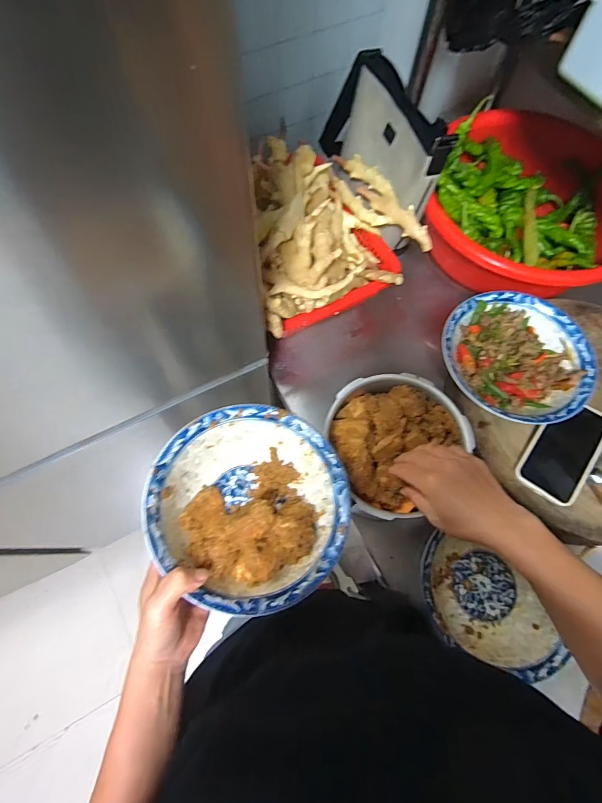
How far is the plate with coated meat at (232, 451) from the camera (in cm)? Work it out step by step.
Endpoints: (245, 404), (245, 617)
Physical size ≈ 23.3 cm
Size in the image = 617 − 404 = 213 px
Focal length ≈ 380 px
Distance = focal length × physical size / size in the image = 380 × 23.3 / 213 = 41.6 cm
